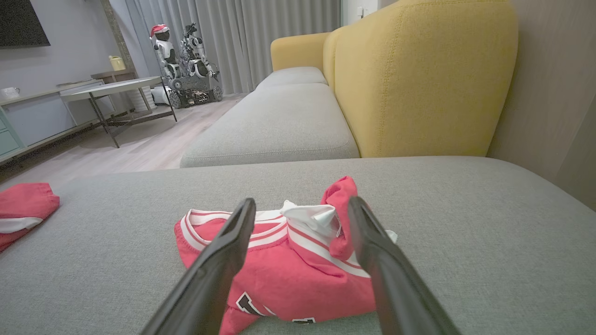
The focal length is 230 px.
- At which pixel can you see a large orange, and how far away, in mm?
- I can't answer that: there isn't a large orange in the photo.
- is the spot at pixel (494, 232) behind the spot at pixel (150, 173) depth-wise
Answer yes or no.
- no
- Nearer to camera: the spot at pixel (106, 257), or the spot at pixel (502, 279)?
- the spot at pixel (502, 279)
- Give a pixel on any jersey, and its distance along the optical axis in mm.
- (288, 274), 203 millimeters
